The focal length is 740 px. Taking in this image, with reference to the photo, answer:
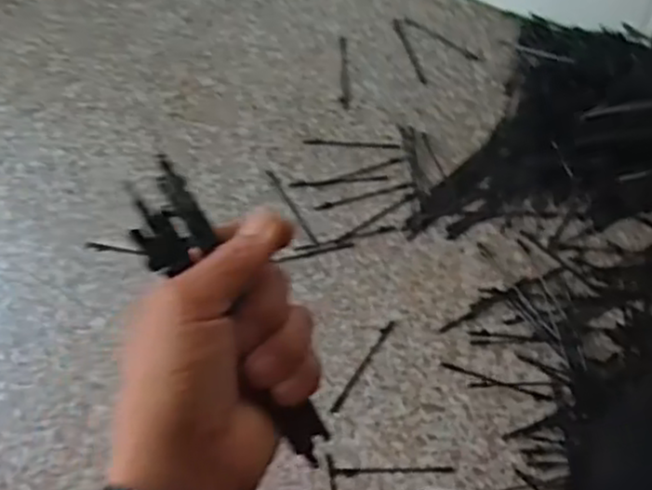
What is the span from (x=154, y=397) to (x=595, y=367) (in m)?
0.595

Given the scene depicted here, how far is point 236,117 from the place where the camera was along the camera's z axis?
3.049 feet

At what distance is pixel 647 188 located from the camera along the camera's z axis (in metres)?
0.832

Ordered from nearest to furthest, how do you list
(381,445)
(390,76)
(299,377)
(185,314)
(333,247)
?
(185,314) < (299,377) < (381,445) < (333,247) < (390,76)

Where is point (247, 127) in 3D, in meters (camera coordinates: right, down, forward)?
(-0.095, -0.146, 0.922)

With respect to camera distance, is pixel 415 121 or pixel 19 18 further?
pixel 19 18

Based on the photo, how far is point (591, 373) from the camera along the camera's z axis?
2.451ft

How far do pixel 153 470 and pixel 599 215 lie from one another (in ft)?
2.262

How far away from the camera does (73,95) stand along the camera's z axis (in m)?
0.967

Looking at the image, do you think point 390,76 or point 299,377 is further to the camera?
point 390,76

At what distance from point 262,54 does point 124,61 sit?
7.07 inches

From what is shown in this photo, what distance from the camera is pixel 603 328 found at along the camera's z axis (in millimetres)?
770

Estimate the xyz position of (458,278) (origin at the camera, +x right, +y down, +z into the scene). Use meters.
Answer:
(0.147, 0.036, 0.813)

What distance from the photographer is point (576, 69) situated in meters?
0.872

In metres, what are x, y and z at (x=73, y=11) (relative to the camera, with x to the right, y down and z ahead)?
(-0.339, -0.315, 1.019)

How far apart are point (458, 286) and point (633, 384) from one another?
205mm

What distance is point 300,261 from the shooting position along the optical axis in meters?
0.836

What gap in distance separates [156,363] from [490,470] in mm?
539

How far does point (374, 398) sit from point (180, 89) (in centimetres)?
46.3

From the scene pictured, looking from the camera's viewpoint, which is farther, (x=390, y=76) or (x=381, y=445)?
(x=390, y=76)

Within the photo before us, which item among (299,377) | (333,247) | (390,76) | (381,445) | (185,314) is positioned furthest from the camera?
(390,76)

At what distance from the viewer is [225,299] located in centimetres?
29.1

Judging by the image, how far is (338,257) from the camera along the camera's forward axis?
0.837 metres
